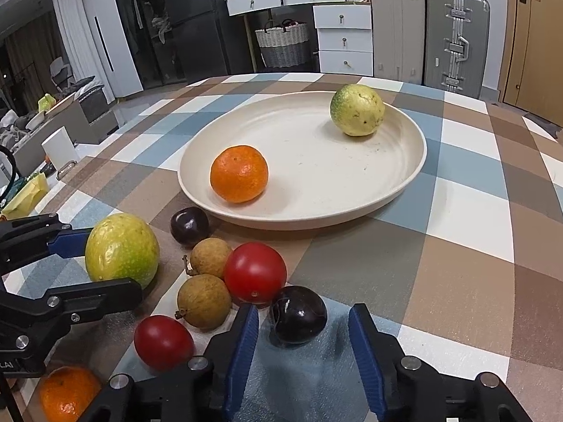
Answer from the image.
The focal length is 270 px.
Does the dark fruit @ column 300, row 314 fit in 1 cm of space side to side?
A) Yes B) No
Answer: B
How far is the green fruit @ column 123, row 246 located from the red fruit @ column 256, row 271?
A) 3.4 cm B) 7.4 cm
Answer: B
Please tell me whether the plate @ column 327, row 176 or the green fruit @ column 123, row 246 is farther from the camera.
A) the green fruit B) the plate
Answer: B
